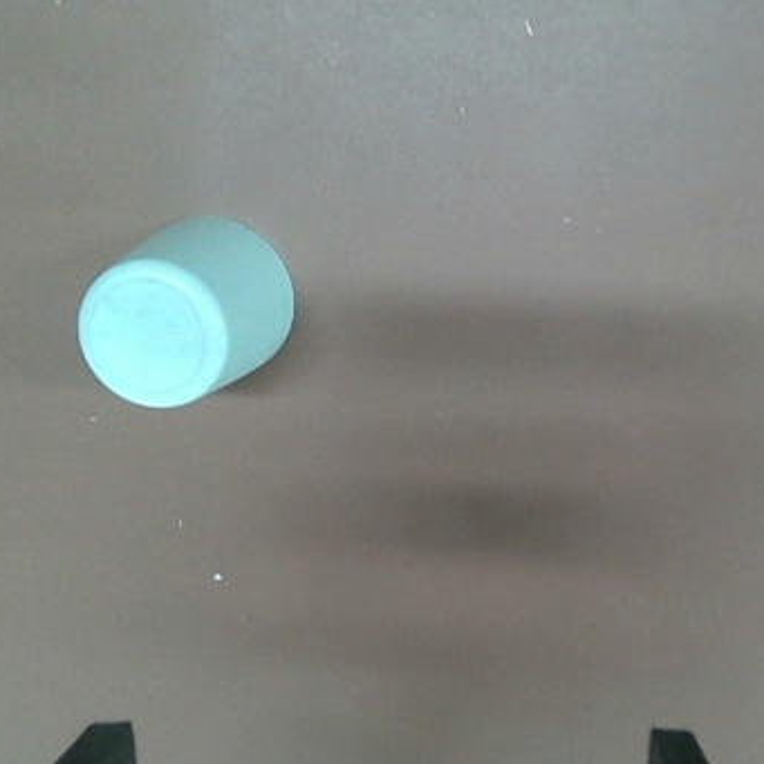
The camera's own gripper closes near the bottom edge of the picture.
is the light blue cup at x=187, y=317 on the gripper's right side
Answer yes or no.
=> no
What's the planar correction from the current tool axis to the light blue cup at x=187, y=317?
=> Move 87 millimetres to the left and 84 millimetres up.
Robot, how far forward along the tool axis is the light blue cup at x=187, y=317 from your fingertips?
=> The light blue cup at x=187, y=317: 165 millimetres.
